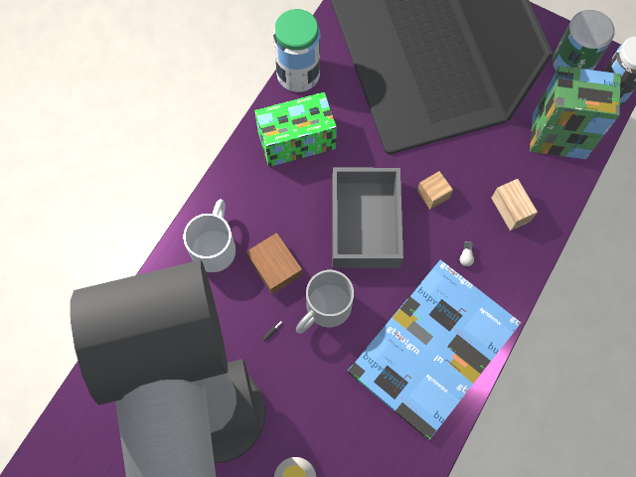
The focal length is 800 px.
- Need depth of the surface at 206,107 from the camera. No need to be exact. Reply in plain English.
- The surface at 206,107 sits about 2.4 meters away.
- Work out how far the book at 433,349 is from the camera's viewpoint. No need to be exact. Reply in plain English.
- Approximately 1.2 meters.
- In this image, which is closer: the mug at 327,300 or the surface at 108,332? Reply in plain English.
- The surface at 108,332, it seems.
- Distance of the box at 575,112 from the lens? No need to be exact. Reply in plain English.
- Around 1.2 meters.
